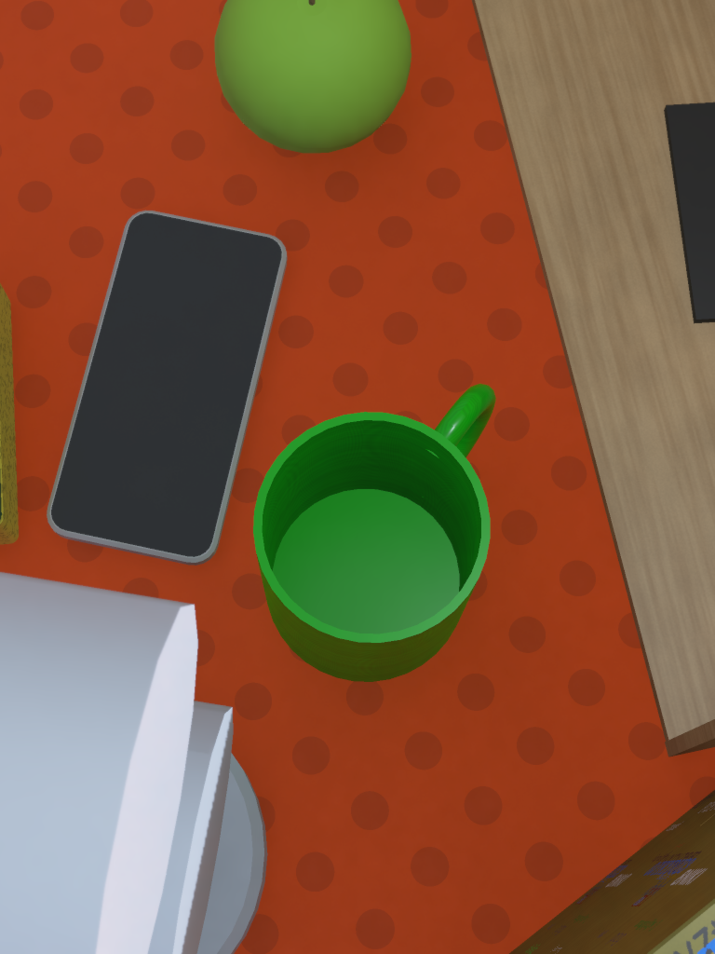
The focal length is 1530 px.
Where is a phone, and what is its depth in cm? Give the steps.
Location: (168, 388)
Edges: (126, 551), (207, 221)
Size in pixels = √((207 - 126)² + (551 - 221)²) = 340 px
True size ≈ 14.4 cm
Depth = focal length · true size / size in pixels = 1530 · 14.4 / 340 = 64.8 cm
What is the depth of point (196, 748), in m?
0.392
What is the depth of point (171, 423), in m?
0.621
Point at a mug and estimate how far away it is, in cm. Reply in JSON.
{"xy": [374, 538], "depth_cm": 61.5}
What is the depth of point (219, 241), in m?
0.643
